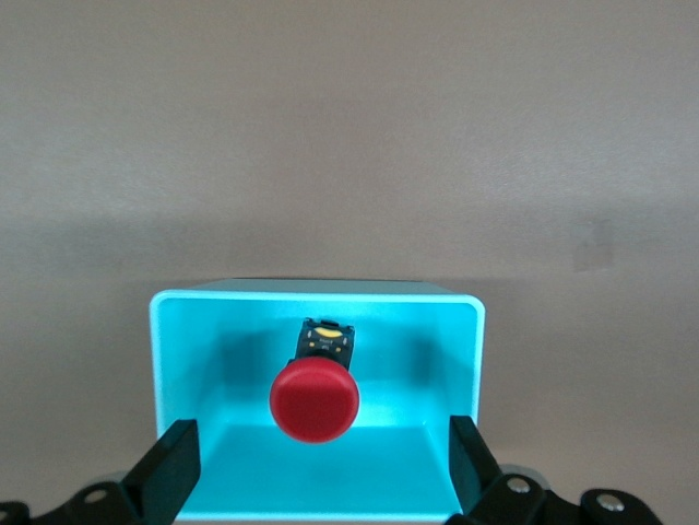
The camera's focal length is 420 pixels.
* **camera-to-spot at (84,154) distance:** 23.4 cm
* **the spot at (127,418) depth estimate:** 25.7 cm
* **the spot at (211,229) → the spot at (56,268) length:** 9.4 cm
* **depth to the spot at (130,90):** 22.9 cm
* **sensor-to-spot at (56,268) distance:** 24.3 cm
* **estimated 3D distance, the spot at (66,236) to the spot at (127,418):** 11.4 cm
* **camera-to-spot at (66,236) distance:** 24.0 cm
* **the spot at (37,392) z distance from camera:** 25.3 cm
